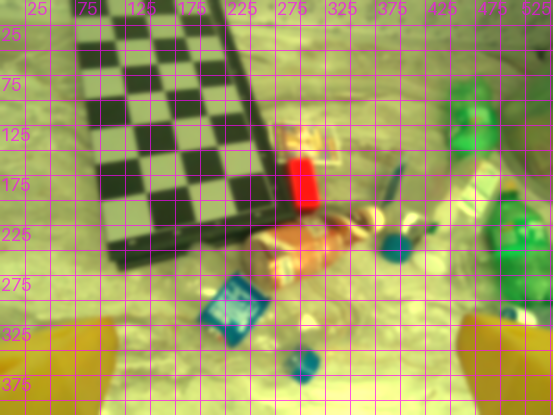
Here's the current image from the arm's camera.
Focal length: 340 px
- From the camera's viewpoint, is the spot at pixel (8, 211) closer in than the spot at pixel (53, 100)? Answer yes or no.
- Yes.
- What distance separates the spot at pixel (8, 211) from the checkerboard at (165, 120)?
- 174 millimeters.
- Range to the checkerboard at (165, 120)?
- 361 millimeters.
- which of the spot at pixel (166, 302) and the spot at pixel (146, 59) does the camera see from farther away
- The spot at pixel (146, 59).
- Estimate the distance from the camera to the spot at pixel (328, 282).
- 374 millimeters.
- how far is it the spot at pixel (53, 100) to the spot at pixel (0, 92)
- 52 millimeters.
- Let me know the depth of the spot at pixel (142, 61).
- 385 millimeters.
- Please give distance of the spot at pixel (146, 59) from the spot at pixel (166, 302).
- 272 millimeters.
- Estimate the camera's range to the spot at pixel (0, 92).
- 374 millimeters.
